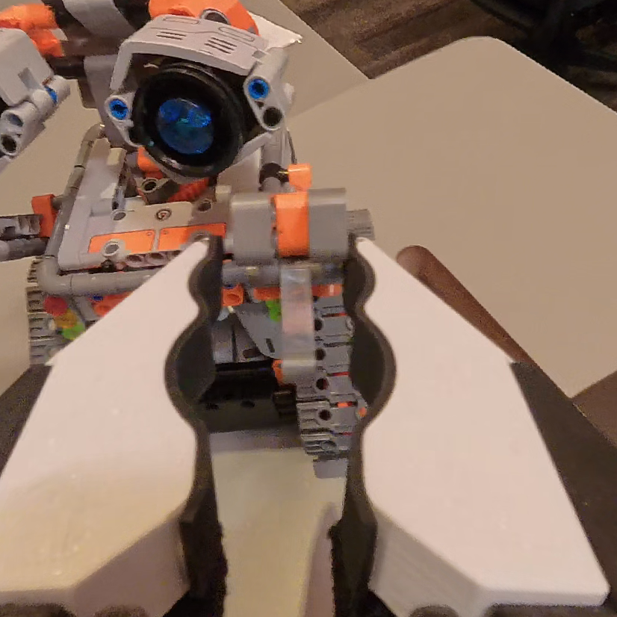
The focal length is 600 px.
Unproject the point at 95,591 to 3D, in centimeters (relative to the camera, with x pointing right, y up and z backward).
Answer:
(-2.2, -3.0, -6.3)

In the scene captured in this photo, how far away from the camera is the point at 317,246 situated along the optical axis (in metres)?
0.13

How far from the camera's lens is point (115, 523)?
6.8cm

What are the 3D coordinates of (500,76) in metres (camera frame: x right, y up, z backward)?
(0.133, 0.162, -0.424)

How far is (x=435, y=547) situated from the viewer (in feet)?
0.22

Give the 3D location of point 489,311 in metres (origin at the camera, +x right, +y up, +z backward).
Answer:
(0.092, -0.001, -0.312)

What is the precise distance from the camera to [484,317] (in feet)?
1.02

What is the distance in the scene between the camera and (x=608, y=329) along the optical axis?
0.973 ft

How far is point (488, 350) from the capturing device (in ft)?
0.32

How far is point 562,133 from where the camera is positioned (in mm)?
382

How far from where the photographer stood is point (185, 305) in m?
0.11

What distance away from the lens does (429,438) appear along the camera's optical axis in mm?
82
